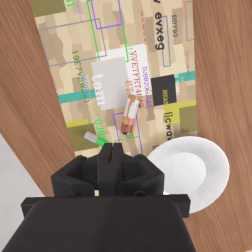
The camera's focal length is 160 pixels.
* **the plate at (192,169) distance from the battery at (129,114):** 180 mm
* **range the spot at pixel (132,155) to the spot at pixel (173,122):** 101 mm
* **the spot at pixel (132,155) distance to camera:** 321 mm
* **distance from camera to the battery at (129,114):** 275 mm
